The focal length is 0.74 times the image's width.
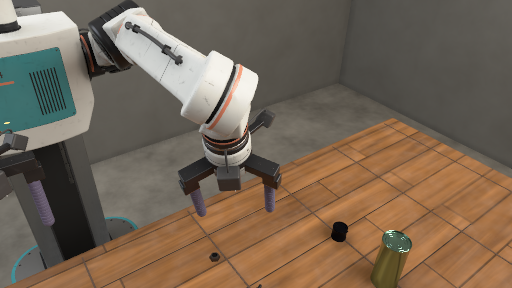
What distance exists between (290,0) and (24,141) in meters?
2.546

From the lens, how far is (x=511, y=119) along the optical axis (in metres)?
2.467

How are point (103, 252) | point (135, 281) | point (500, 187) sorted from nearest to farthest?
point (135, 281) < point (103, 252) < point (500, 187)

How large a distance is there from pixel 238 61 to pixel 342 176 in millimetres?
1817

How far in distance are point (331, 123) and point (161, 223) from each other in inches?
86.70

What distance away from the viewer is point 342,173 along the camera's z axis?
1.182m

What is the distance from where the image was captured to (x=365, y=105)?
3.257 metres

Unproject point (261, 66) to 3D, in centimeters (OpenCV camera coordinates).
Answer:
(4.2, -59.7, 295.3)

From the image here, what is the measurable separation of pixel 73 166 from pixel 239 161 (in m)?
1.010

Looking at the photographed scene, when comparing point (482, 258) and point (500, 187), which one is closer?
point (482, 258)

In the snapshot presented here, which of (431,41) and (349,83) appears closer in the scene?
(431,41)

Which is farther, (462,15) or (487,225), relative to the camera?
(462,15)

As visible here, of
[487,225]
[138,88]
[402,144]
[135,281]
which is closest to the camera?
[135,281]

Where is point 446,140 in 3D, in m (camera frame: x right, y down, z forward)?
(1.408, -0.026, 2.834)

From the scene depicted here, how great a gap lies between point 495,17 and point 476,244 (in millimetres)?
1966

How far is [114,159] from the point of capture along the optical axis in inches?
99.89

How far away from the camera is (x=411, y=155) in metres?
1.271

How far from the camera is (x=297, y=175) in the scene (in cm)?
116.8

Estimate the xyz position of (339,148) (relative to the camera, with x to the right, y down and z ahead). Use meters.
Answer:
(0.282, 0.015, 1.294)

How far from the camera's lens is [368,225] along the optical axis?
1.002m

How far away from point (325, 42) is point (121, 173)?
196.4 cm

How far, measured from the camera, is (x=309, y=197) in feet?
3.565

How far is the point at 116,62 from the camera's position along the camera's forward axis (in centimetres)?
72.5
